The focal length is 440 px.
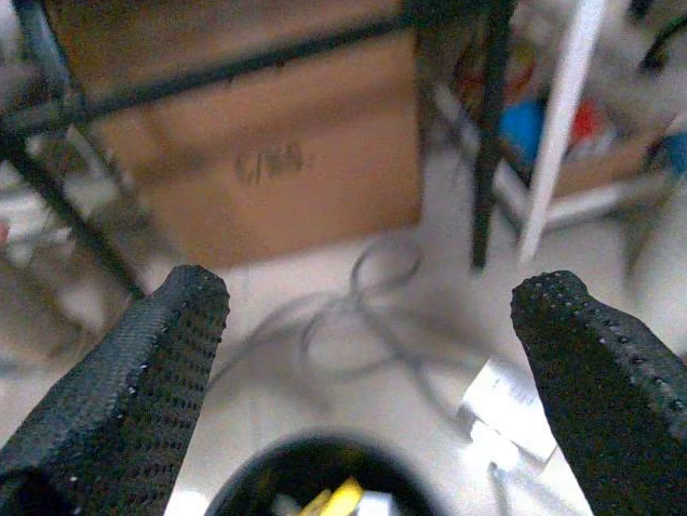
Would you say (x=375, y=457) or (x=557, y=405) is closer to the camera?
(x=557, y=405)

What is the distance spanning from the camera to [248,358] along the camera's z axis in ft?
2.536

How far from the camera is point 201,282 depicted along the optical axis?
87 millimetres

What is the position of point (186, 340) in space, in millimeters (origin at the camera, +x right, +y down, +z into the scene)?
(-28, 14, 76)

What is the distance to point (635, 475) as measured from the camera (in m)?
0.063

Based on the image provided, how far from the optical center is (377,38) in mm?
477

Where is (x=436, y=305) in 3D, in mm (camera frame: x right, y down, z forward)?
(163, 83, 764)

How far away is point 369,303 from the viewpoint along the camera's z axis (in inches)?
31.27

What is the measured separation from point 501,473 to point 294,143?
0.568 metres

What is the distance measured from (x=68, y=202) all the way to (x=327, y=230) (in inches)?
17.31

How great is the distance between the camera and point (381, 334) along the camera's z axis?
2.466 feet

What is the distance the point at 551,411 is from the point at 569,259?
76.6cm

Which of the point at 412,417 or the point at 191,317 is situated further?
the point at 412,417

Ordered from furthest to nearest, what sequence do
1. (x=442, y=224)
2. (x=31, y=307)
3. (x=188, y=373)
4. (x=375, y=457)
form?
(x=442, y=224) → (x=31, y=307) → (x=375, y=457) → (x=188, y=373)

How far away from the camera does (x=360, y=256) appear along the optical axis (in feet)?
2.834

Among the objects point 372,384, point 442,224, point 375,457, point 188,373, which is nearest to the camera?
point 188,373

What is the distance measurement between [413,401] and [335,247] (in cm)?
35.1

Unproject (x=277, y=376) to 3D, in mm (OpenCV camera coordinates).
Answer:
(-114, 202, 741)

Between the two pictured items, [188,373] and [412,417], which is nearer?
[188,373]

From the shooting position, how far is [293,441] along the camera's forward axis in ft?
1.362

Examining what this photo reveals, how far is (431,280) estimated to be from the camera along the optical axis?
0.799 m

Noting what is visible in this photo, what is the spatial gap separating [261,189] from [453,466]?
0.525m

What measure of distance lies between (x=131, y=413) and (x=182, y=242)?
32.10 inches
